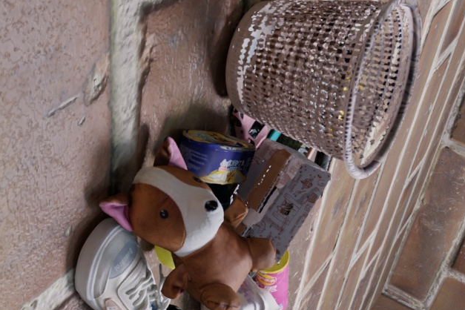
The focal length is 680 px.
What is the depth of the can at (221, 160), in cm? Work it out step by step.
Endpoints: (180, 151), (255, 151)
True size ≈ 9.6 cm
Size in pixels = 255 - 180 = 75 px
Distance from the camera = focal length · true size / size in pixels = 680 · 9.6 / 75 = 87.0 cm
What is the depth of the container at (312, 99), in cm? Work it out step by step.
Endpoints: (263, 101), (347, 101)
True size ≈ 12.7 cm
Size in pixels = 347 - 263 = 84 px
Distance from the camera = focal length · true size / size in pixels = 680 · 12.7 / 84 = 102.8 cm
